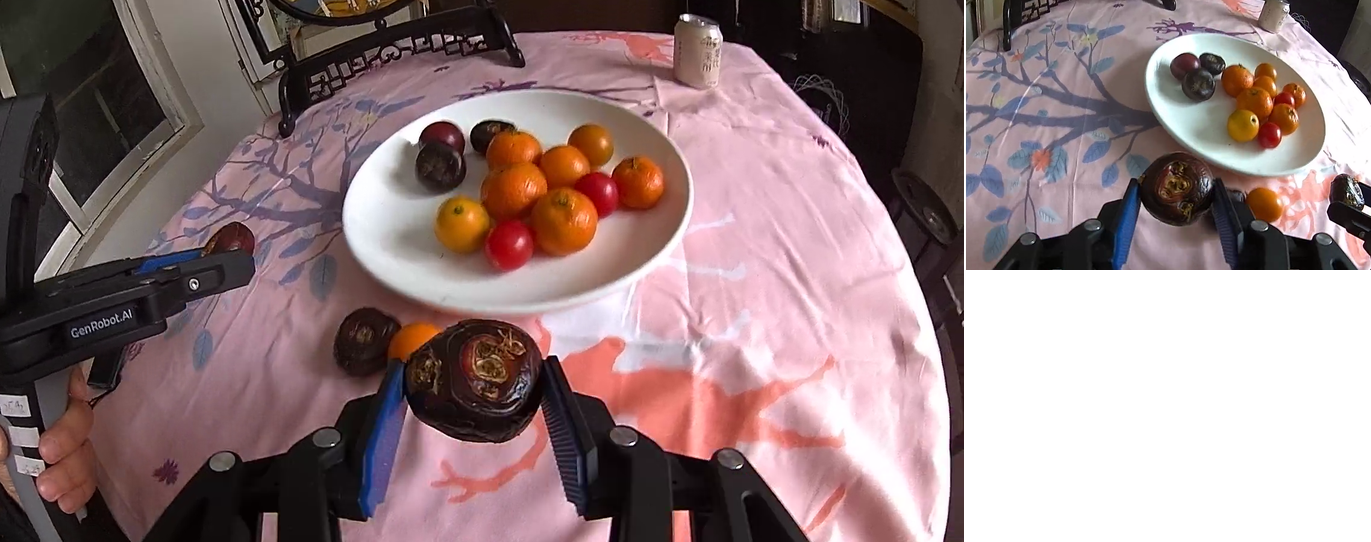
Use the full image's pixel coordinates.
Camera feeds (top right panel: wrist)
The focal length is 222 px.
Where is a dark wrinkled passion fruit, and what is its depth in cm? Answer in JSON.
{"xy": [1177, 189], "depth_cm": 10.7}
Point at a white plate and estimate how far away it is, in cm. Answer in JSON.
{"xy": [1197, 125], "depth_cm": 25.4}
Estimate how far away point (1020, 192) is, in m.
0.18
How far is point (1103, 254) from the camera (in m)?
0.06
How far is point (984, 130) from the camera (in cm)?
21.1
